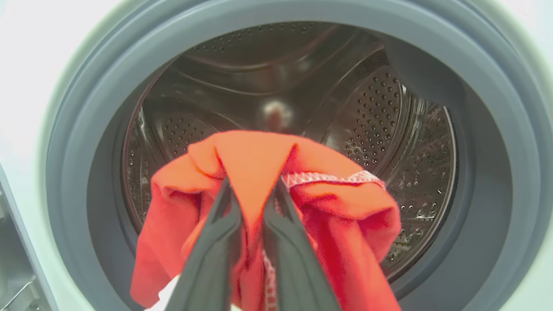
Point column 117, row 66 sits 12.9 cm from the camera.
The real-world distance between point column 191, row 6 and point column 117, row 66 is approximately 4.7 cm.
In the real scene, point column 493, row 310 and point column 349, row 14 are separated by 23.6 cm, point to point.
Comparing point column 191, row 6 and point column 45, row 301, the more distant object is point column 45, row 301.
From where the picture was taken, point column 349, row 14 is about 12.6 cm away.
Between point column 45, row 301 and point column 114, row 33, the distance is 21.1 cm.
